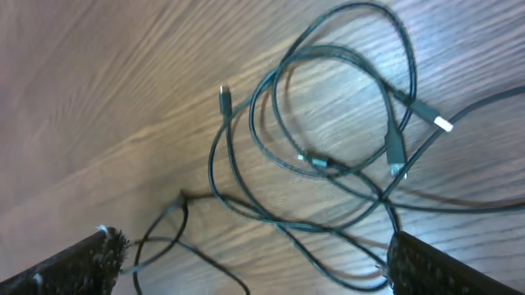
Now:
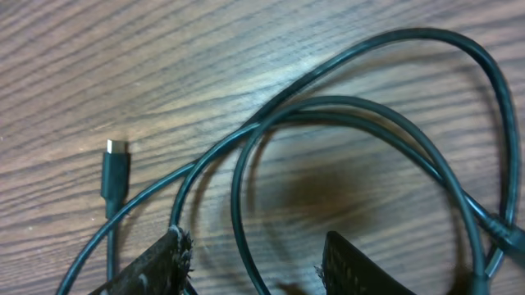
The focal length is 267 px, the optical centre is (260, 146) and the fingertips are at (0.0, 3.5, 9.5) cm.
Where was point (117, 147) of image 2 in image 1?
[224, 90]
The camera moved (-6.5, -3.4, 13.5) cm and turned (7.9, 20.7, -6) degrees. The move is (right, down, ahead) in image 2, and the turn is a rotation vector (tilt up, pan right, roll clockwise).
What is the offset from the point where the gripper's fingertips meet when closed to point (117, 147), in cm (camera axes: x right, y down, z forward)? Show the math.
Same point in image 1: (224, 90)
Lens distortion: small
Without the rotation = (224, 90) rotated by (-7.9, -20.7, 6) degrees = (123, 114)
Parallax in y = 114 − 147 = -33 px
Pixels from centre = 114 − 146 = -32 px
Depth = (focal length × move down − pixels from centre × move ahead) / parallax = (267 × (-3.4) − (-32) × 13.5) / (-33) = (-907.8 − (-432)) / (-33) = -475.8 / (-33) = 14.4 cm
Right of the camera = (x − centre x) × depth / focal length = (117 − 260) × 14.4 / 267 = -7.7 cm
Down from the camera = (y − centre y) × depth / focal length = (147 − 146) × 14.4 / 267 = 0.1 cm
Offset = (right, down, depth) − fingertips = (-7.7, 0.1, 14.4) − (0.0, 3.5, 9.5) = (-7.7, -3.4, 4.9) cm
Is that point where the fingertips would close? no
